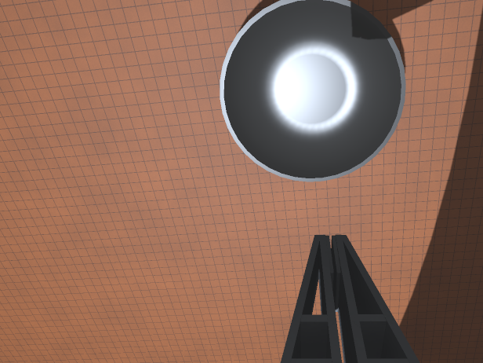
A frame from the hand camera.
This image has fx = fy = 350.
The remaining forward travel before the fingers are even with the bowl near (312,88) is 19.4 cm.
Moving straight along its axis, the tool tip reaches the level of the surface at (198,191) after 19.8 cm.
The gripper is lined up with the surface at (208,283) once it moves 10.1 cm to the left and 20.3 cm down.
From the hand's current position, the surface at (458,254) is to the right.
